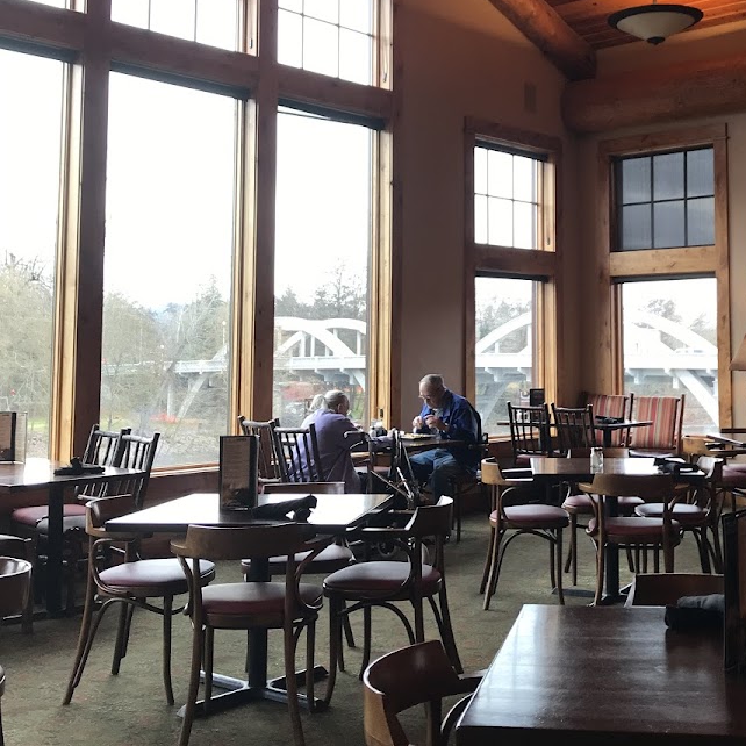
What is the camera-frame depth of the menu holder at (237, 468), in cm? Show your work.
Edge pixels: (238, 434), (237, 511)
True span across the view ≈ 29.2 cm
Apparent span = √((238 − 237)² + (511 − 434)²) = 77 px
Focal length ≈ 1110 px
Distance from the camera = focal length × true span ÷ apparent span = 1110 × 29.2 ÷ 77 = 420.9 cm
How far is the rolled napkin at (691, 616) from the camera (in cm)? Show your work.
Edge pixels: (664, 616), (724, 612)
True span across the view ≈ 12.9 cm
Apparent span = √((724 − 664)² + (616 − 612)²) = 60 px
Distance from the camera = focal length × true span ÷ apparent span = 1110 × 12.9 ÷ 60 = 238.7 cm
